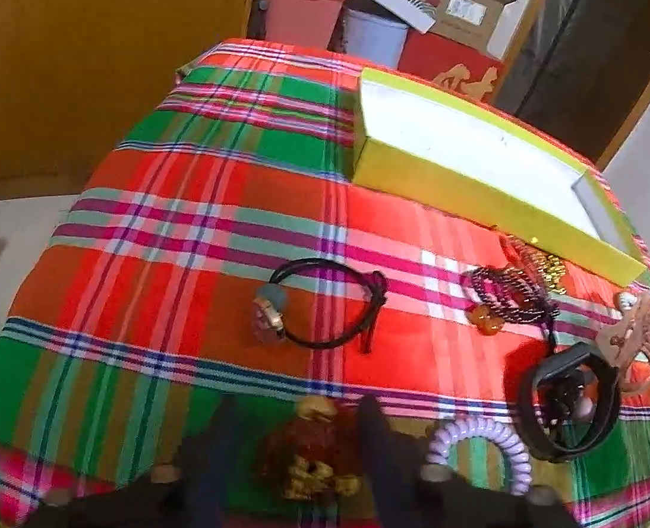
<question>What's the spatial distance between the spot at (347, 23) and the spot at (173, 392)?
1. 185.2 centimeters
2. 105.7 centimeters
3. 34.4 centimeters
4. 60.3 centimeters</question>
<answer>2.</answer>
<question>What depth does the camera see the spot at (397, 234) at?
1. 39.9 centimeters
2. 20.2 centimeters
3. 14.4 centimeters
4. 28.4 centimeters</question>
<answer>2.</answer>
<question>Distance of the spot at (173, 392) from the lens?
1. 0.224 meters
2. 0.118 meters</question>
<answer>2.</answer>
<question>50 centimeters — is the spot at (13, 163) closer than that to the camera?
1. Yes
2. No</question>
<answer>2.</answer>
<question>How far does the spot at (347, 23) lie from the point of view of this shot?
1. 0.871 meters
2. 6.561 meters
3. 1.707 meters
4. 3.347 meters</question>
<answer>1.</answer>
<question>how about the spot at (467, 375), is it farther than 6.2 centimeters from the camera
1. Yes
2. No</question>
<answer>1.</answer>
